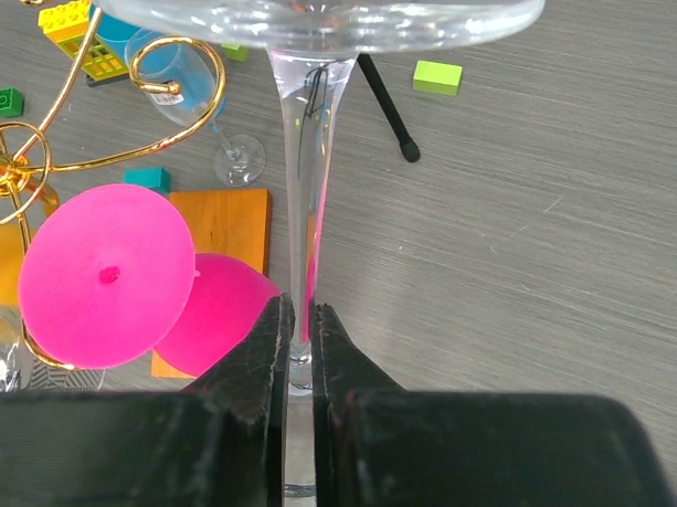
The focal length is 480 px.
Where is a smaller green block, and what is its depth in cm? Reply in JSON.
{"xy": [437, 77], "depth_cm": 53.0}
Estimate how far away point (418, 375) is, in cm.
48.8
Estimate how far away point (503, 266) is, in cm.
49.6
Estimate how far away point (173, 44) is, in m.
0.38
